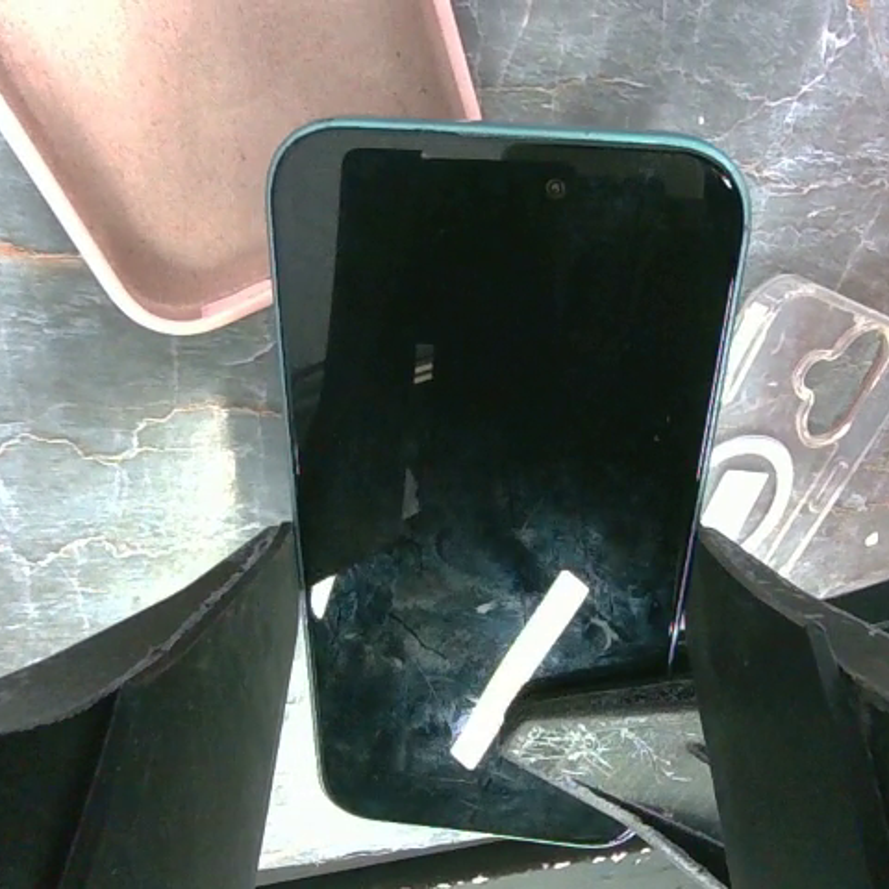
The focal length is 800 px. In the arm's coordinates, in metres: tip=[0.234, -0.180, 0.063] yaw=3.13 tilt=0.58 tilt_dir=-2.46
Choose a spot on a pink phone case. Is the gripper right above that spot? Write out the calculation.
Pink phone case: at (147, 93)
Going straight down, the gripper lands at: (495, 546)
Offset right in the picture ≈ -0.041 m
Offset up in the picture ≈ 0.075 m
Picture right, in the arm's axes = (cos(yaw), sin(yaw)) = (cos(3.13), sin(3.13)) = (-1.000, 0.012)
Picture up, in the arm's axes = (-sin(yaw), cos(yaw)) = (-0.012, -1.000)
Move = offset right × picture right + offset up × picture up = -0.041 × (-1.000, 0.012) + 0.075 × (-0.012, -1.000) = (0.040, -0.075) m
New position = tip + move = (0.234, -0.180) + (0.040, -0.075) = (0.274, -0.255) m
Length of the move = √(0.040² + (-0.075)²) = 0.085 m
Lined up (within 0.02 m)? 0.085 ≥ 0.02, so no
